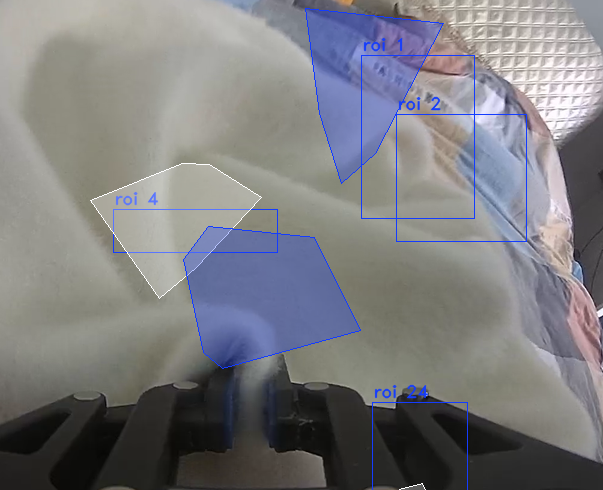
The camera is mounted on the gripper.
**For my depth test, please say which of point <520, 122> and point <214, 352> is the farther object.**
Point <520, 122>

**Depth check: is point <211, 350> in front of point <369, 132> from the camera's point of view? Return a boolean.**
True

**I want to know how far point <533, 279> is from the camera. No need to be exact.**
705 mm

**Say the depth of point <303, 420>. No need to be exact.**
98 mm

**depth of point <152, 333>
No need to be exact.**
124 mm

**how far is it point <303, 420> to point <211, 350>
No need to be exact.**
37 mm

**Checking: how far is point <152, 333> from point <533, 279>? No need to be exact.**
731 mm

